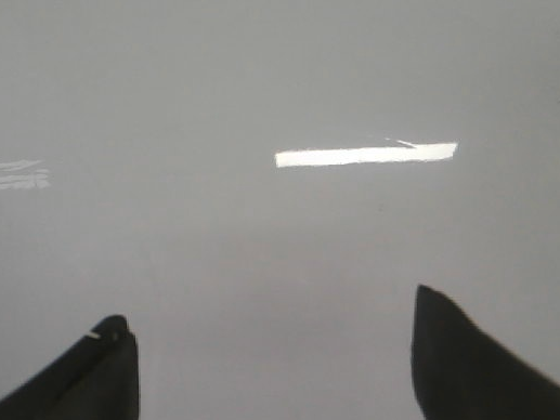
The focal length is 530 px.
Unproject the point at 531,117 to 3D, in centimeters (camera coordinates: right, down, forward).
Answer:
(17.7, -6.5, 38.2)

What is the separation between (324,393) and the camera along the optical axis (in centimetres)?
40.3

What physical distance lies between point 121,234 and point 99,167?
5.4 centimetres

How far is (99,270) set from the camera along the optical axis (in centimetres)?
40.7

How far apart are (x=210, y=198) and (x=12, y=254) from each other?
0.162m

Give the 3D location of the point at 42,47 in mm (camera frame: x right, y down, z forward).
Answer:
(-180, -124, 403)

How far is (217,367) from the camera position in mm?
406

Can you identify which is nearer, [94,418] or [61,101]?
[94,418]

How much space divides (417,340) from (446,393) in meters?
0.018

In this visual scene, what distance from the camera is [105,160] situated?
0.403 metres

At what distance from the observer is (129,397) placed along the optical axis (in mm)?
109

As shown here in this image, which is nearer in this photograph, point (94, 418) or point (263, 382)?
point (94, 418)

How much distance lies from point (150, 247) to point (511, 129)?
0.907 feet

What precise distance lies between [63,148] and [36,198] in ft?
0.144

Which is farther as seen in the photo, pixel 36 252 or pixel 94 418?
pixel 36 252

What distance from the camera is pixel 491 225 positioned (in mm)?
388

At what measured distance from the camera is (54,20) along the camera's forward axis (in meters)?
0.402

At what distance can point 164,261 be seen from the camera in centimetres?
40.3

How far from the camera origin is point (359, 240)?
39.3 cm

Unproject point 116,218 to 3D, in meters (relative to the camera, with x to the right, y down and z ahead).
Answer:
(-0.124, 0.006, 0.404)

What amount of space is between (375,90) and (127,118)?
0.185 meters
